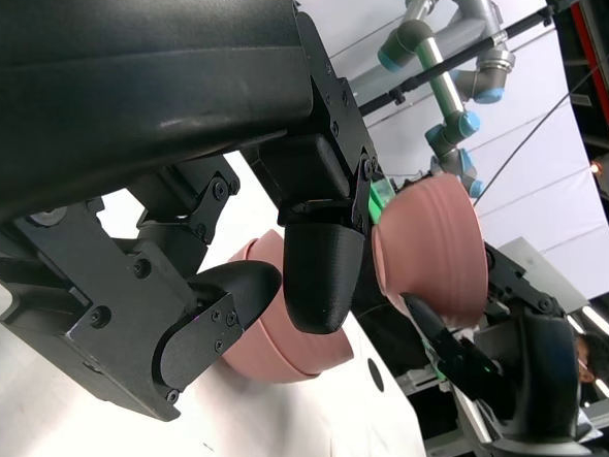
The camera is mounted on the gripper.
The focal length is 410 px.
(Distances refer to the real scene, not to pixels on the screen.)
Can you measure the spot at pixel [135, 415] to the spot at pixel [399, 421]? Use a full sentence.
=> distance from the spot at pixel [135, 415] to the spot at pixel [399, 421] is roughly 22.3 inches
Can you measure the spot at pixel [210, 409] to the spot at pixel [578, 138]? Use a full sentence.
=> distance from the spot at pixel [210, 409] to the spot at pixel [578, 138] is roughly 94.8 inches
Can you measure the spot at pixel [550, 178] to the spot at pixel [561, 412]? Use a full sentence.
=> distance from the spot at pixel [550, 178] to the spot at pixel [561, 412] is roughly 89.3 inches
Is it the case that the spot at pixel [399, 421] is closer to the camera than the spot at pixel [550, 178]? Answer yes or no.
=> Yes
